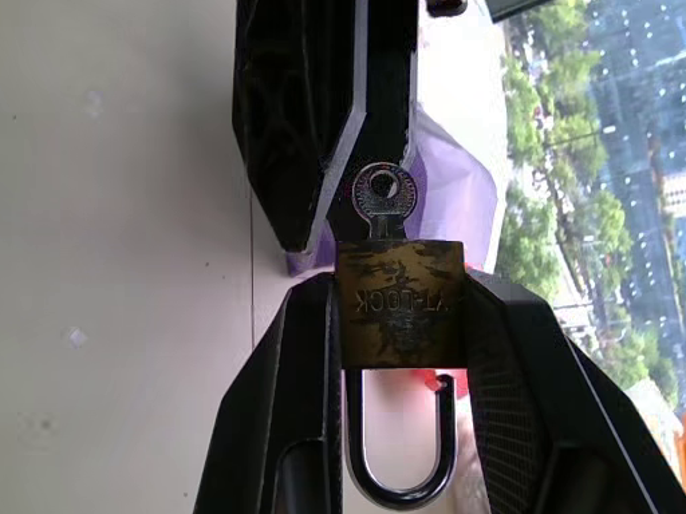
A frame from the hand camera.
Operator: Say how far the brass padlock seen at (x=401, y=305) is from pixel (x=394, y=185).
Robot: Just about 24 mm.
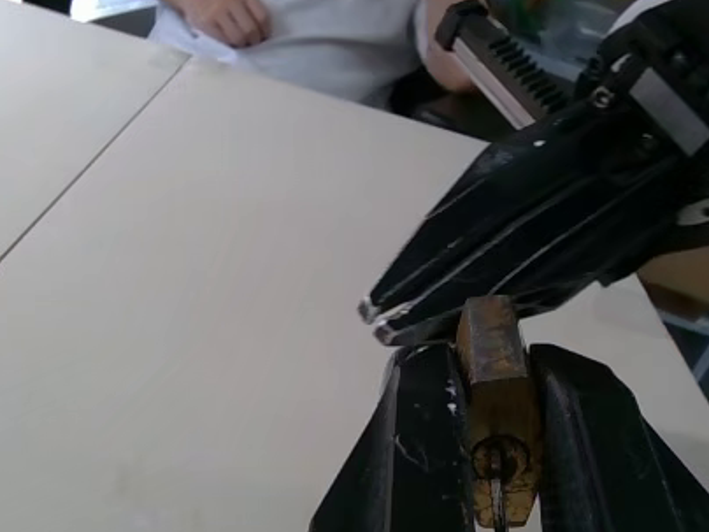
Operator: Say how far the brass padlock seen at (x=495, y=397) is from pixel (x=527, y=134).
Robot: Just about 60 mm.
